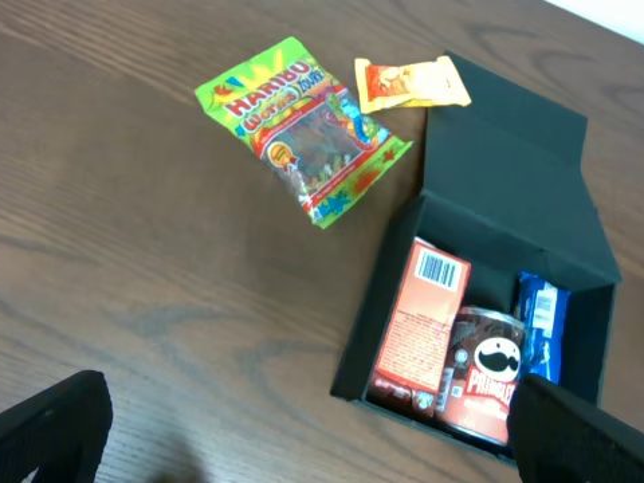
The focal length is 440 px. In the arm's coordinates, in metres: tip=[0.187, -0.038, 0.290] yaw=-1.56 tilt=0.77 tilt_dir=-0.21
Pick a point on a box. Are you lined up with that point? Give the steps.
Box: at (501, 209)
Going straight down, the gripper lands at: (233, 377)
Error right in the image ~ 0.228 m
Error up in the image ~ 0.148 m
Image right, in the arm's axes = (cos(yaw), sin(yaw)) = (cos(-1.56), sin(-1.56)) = (0.011, -1.000)
Image up, in the arm's axes = (-sin(yaw), cos(yaw)) = (1.000, 0.011)
Move = error right * image right + error up * image up = 0.228 * (0.011, -1.000) + 0.148 * (1.000, 0.011) = (0.151, -0.226) m
New position = tip + move = (0.187, -0.038) + (0.151, -0.226) = (0.338, -0.264) m
Distance to move = sqrt(0.151**2 + (-0.226)**2) = 0.272 m
Lined up (within 0.02 m)? 0.272 >= 0.02, so no
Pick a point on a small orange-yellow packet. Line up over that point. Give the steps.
Small orange-yellow packet: at (424, 85)
Going straight down, the gripper lands at: (233, 377)
Error right in the image ~ 0.186 m
Error up in the image ~ 0.305 m
Image right, in the arm's axes = (cos(yaw), sin(yaw)) = (cos(-1.56), sin(-1.56)) = (0.011, -1.000)
Image up, in the arm's axes = (-sin(yaw), cos(yaw)) = (1.000, 0.011)
Move = error right * image right + error up * image up = 0.186 * (0.011, -1.000) + 0.305 * (1.000, 0.011) = (0.307, -0.183) m
New position = tip + move = (0.187, -0.038) + (0.307, -0.183) = (0.494, -0.221) m
Distance to move = sqrt(0.307**2 + (-0.183)**2) = 0.357 m
Lined up before moving (within 0.02 m)? 0.357 >= 0.02, so no
